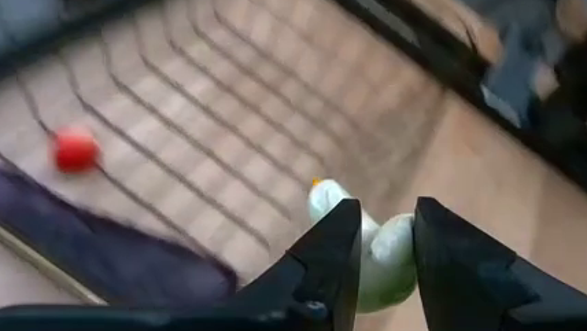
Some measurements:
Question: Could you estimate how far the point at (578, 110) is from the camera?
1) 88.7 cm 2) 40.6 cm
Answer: 2)

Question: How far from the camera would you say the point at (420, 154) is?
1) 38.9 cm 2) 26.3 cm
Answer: 1)

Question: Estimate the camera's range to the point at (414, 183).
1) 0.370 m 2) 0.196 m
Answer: 1)

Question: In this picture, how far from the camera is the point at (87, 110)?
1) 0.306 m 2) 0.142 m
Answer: 1)

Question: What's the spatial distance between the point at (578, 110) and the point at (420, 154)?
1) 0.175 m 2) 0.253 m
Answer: 1)

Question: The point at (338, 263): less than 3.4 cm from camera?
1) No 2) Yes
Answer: 1)

